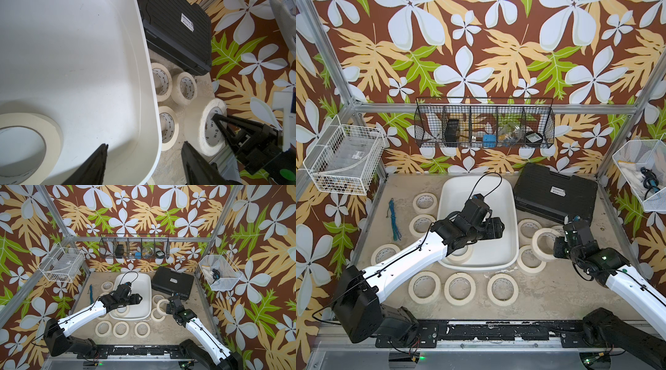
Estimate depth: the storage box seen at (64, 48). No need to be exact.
The distance between the lens and the storage box seen at (64, 48) is 23 centimeters.

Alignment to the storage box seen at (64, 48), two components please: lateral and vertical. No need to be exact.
Depth aside, aligning with the storage box seen at (64, 48) needs a move of 19 centimeters to the left and 6 centimeters up.

